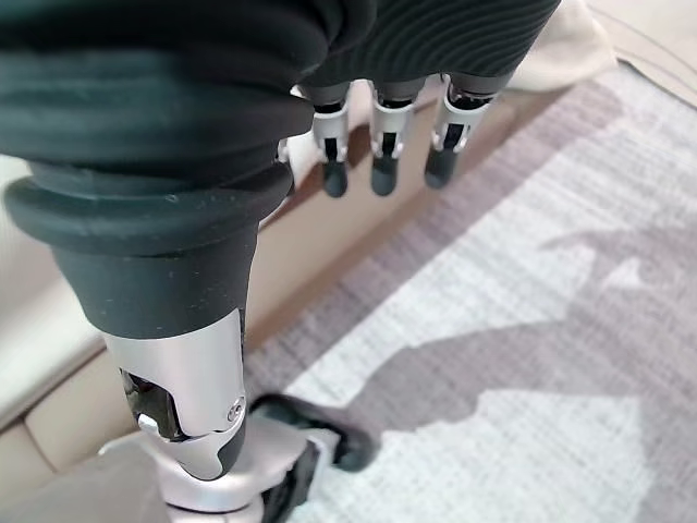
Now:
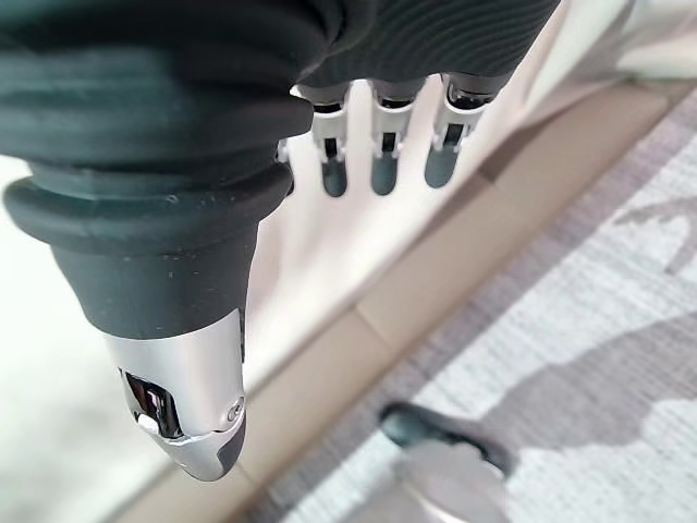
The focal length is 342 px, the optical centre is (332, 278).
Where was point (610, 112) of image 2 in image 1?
hidden
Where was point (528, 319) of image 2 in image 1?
[401, 310]
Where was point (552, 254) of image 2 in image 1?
[427, 251]
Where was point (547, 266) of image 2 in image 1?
[422, 261]
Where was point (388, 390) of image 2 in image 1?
[262, 381]
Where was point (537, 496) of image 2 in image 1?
[395, 481]
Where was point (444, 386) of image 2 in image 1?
[319, 375]
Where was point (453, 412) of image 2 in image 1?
[324, 401]
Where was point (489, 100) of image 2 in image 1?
on the gripper
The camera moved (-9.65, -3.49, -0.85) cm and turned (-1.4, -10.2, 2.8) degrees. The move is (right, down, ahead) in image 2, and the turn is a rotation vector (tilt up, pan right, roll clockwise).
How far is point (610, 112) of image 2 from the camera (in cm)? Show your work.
In image 1: hidden, so can't triangulate
Depth by eye ~ 41.7 cm
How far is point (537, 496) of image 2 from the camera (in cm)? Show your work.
In image 1: (395, 481)
Lens distortion: small
Corrected for the turn = (395, 481) rotated by (1.4, 10.2, -2.8) degrees = (470, 475)
Disparity in x = 470 - 537 = -67 px
Pixels from centre = 470 - 332 = 138 px
Depth = (focal length * move right - pixels from centre * move ahead) / disparity = (342 * (-9.65) - 138 * (-0.85)) / (-67) = (-3300.3 - (-117.3)) / (-67) = -3183 / (-67) = 47.5 cm
